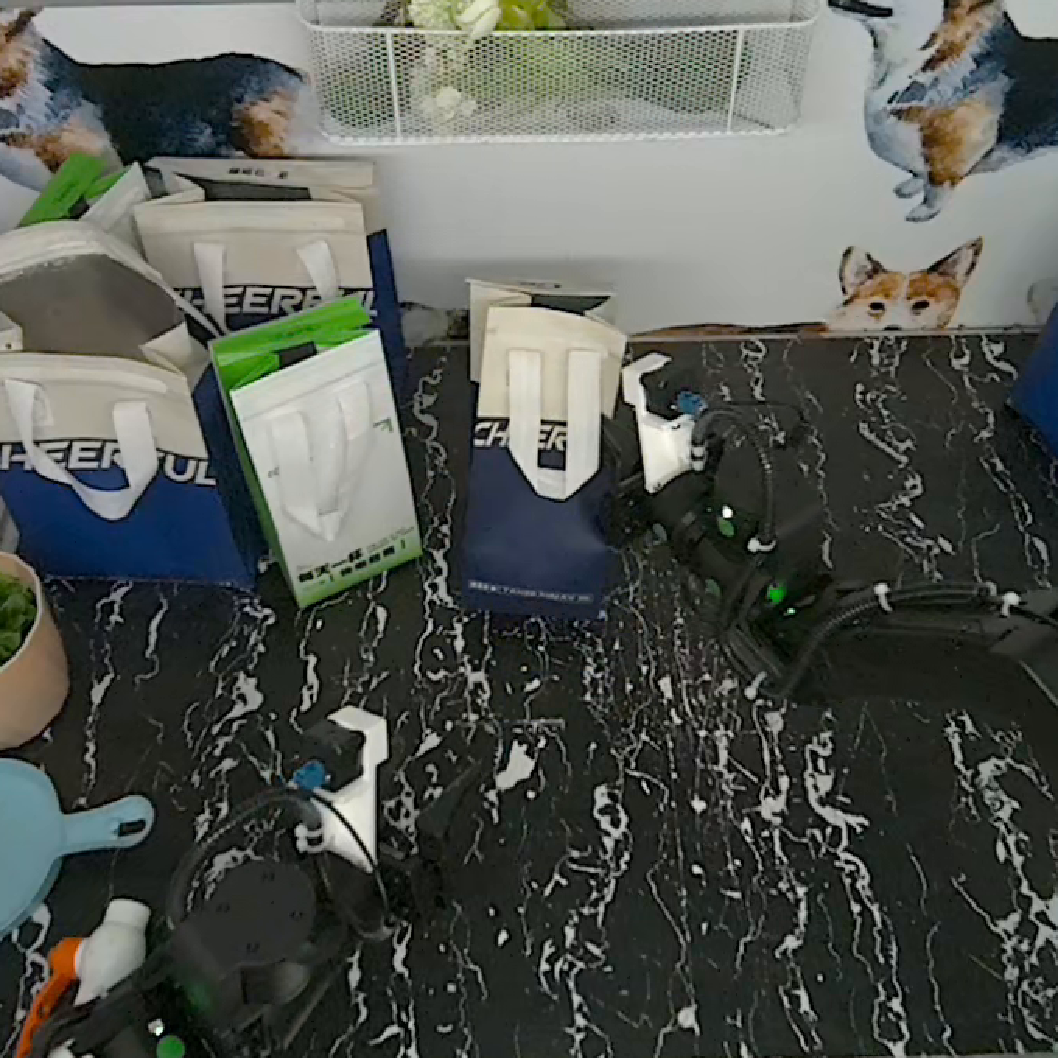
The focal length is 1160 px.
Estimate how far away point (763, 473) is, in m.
0.74
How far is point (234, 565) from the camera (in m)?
1.02
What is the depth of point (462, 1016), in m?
0.82
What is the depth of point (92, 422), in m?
0.90
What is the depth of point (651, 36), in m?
0.86
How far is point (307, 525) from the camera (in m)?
0.92
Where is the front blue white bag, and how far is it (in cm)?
(243, 246), 99.1 cm
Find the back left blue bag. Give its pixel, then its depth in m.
(106, 427), 0.882 m
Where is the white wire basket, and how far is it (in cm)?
(660, 38), 86.0 cm
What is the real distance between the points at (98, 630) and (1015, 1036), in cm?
78.9
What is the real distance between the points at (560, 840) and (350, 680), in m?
0.23
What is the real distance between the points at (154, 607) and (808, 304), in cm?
73.6
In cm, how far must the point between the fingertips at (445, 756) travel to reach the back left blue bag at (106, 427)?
35.9
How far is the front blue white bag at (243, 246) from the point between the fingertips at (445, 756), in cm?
46.9
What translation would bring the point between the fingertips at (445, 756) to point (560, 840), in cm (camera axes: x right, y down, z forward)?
8.1, 9.3, 10.5
